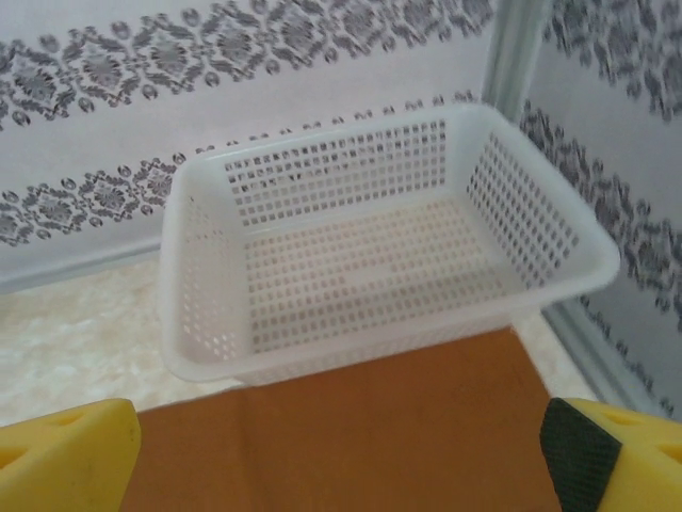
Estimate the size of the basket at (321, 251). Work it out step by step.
Physical size ~ 35.1 cm
Edge pixels: (160, 285), (578, 196)
Apparent size = sqrt((578 - 160)**2 + (285 - 196)**2) = 427 px
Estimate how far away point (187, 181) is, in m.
0.422
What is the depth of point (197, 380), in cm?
27.8
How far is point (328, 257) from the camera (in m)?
0.471
